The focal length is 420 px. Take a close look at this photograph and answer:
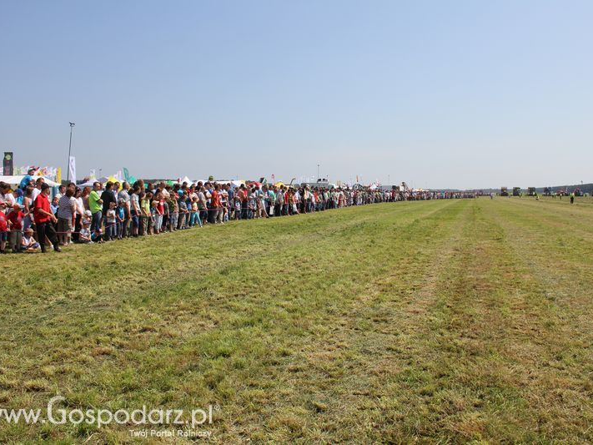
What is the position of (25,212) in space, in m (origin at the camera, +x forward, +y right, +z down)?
(11.58, -7.38, -0.27)

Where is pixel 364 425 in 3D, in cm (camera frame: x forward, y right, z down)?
(337, 55, 163)

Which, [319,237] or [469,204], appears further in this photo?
[469,204]

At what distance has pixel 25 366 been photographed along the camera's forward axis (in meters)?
4.37

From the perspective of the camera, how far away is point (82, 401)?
12.2 ft

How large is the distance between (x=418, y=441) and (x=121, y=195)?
12.8 m

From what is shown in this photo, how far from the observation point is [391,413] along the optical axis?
11.6 ft

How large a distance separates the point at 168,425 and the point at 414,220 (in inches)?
830

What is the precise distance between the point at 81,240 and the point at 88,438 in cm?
1111

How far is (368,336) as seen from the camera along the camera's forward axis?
5.33 m

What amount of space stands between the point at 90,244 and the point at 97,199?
5.03ft

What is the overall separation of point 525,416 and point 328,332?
2.50 metres

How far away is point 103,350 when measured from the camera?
4.78 meters

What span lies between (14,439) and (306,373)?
248 cm

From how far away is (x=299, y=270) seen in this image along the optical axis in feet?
30.0

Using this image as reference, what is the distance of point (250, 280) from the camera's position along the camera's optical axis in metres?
8.11

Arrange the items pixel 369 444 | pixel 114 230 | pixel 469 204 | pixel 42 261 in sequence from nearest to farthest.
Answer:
pixel 369 444 → pixel 42 261 → pixel 114 230 → pixel 469 204

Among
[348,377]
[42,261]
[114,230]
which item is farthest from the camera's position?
[114,230]

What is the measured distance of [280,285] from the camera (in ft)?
25.5

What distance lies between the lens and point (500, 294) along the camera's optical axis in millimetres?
7190

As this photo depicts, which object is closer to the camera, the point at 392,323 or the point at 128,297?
the point at 392,323

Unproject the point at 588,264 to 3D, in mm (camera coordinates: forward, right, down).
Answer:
(9888, 6926, 991)

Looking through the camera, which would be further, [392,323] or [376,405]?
[392,323]
